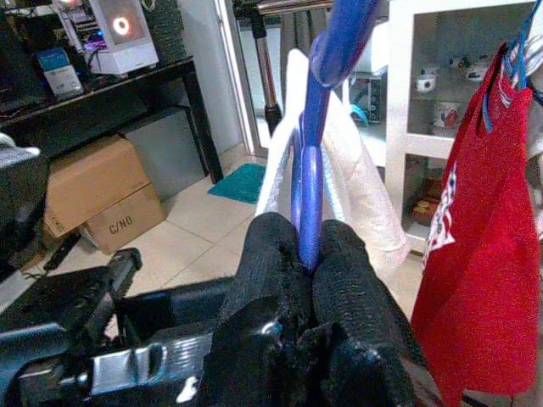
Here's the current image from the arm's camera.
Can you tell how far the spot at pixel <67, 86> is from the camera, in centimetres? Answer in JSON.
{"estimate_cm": 131.9}
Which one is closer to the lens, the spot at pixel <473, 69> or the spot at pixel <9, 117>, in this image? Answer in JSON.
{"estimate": "spot at pixel <473, 69>"}
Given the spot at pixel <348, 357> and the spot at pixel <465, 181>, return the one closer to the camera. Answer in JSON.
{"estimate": "spot at pixel <348, 357>"}
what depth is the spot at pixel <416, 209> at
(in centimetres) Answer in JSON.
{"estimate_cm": 116.9}
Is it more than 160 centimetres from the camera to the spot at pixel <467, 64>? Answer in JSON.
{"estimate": false}
